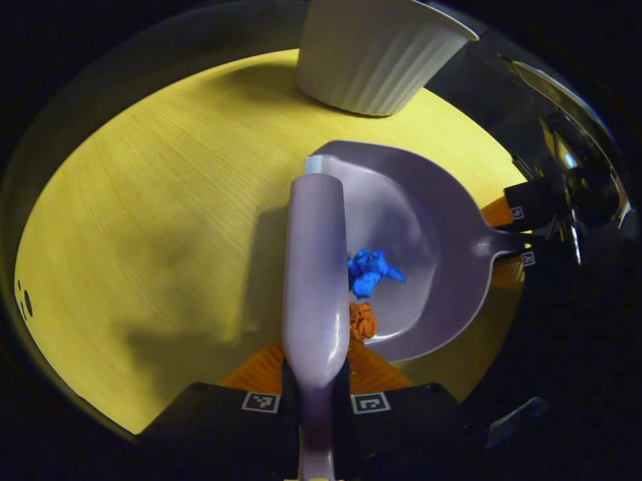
What's the straight distance from the spot at pixel <237, 262> over to the small lilac broom near <315, 267>? Answer in a sentence.
It comes to 9.7 cm.

How far away from the viewer does the small lilac broom near <315, 267> sit? Tell me briefly.
Approximately 11.2 cm.

Which sits further from the lens, the spot at pixel <315, 141> or the spot at pixel <237, 262>? Tell me briefly.
the spot at pixel <315, 141>

Is the gap between the camera and the spot at pixel <256, 308> smaller than 34 cm? Yes or no?
yes

Of the two, the spot at pixel <244, 358> and the spot at pixel <433, 104>, which is closest to the camera? Tell me briefly.
the spot at pixel <244, 358>

In three-dimensional space, how far apart are the spot at pixel <206, 166> and the spot at pixel <244, 358>? Tell me briefly.
Approximately 22.9 cm.

how far away is the spot at pixel <400, 178> from the spot at pixel <433, 104>
Tell me briefly.
39.7 cm or so.

depth from camera for the spot at pixel <206, 166>
Tell me briefly.
Around 20.4 cm.

